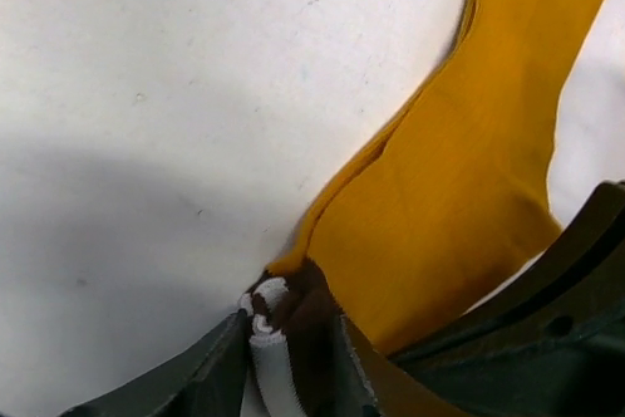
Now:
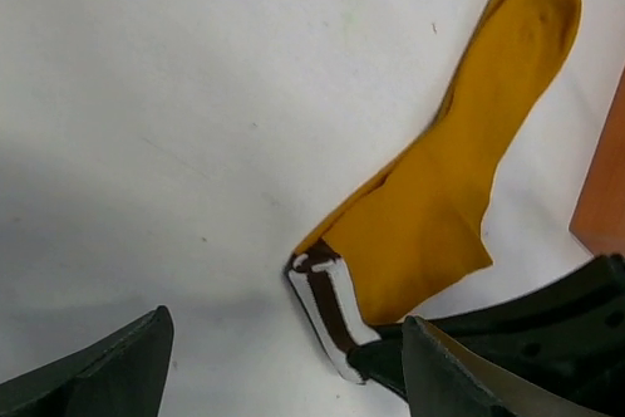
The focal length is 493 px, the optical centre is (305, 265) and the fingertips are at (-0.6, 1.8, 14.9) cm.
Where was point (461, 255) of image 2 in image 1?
[515, 233]
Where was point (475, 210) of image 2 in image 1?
[530, 167]
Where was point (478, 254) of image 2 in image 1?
[543, 227]
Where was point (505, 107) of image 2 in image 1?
[560, 4]
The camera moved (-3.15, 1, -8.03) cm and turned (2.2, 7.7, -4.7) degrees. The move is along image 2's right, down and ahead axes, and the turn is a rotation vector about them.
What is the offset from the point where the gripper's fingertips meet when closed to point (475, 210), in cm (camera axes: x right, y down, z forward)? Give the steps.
Match in image 1: (530, 167)
Lens distortion: too large to triangulate
Estimated depth ≈ 30.4 cm
Right of the camera = (x − centre x) × depth ÷ focal length = (475 − 305) × 30.4 ÷ 493 = 10.5 cm
Down from the camera = (y − centre y) × depth ÷ focal length = (210 − 265) × 30.4 ÷ 493 = -3.4 cm
Offset = (right, down, depth) − fingertips = (10.5, -3.4, 30.4) − (-0.6, 1.8, 14.9) = (11.1, -5.2, 15.5) cm
Between the fingers? no
